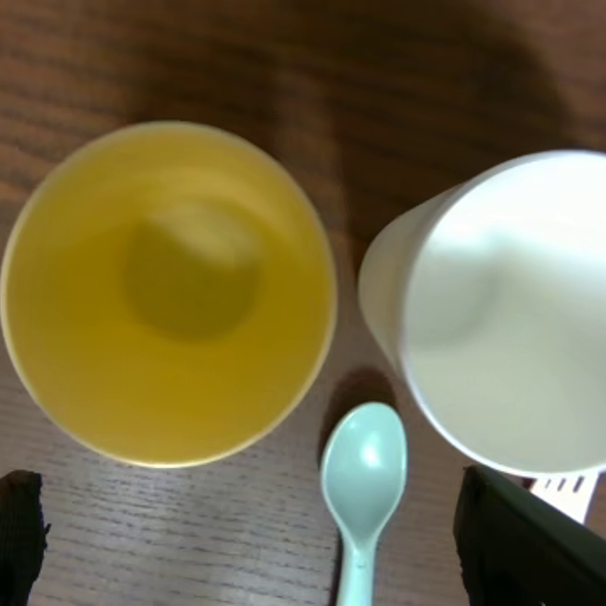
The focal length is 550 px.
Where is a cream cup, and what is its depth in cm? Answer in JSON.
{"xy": [554, 312], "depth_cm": 17.3}
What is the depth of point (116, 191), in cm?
15.3
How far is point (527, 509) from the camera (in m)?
0.07
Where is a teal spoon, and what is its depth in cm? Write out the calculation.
Pixel: (362, 497)
Endpoints: (325, 503), (399, 503)
Apparent size = 399 - 325 = 74 px
Physical size ≈ 2.9 cm
Distance from the camera = focal length * physical size / apparent size = 550 * 2.9 / 74 = 21.6 cm
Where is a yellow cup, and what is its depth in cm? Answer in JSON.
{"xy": [169, 290], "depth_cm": 20.5}
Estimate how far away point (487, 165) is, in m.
0.20
